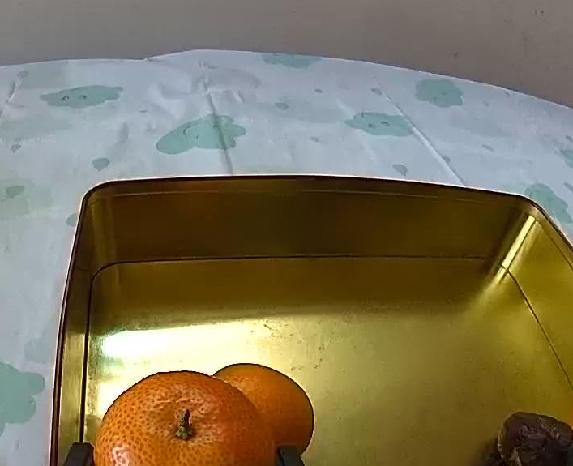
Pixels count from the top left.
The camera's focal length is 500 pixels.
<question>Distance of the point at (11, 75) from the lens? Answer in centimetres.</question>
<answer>Its depth is about 39.9 centimetres.</answer>
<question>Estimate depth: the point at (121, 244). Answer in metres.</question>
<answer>That's 0.224 metres.</answer>
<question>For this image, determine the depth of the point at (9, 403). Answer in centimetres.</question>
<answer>It's about 16.6 centimetres away.</answer>
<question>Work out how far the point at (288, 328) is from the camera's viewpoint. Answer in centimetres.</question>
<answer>The depth is 22.1 centimetres.</answer>
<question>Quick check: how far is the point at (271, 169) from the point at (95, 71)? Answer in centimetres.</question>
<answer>About 21.3 centimetres, straight-line.</answer>
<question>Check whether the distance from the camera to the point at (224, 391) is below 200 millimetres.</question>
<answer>Yes.</answer>
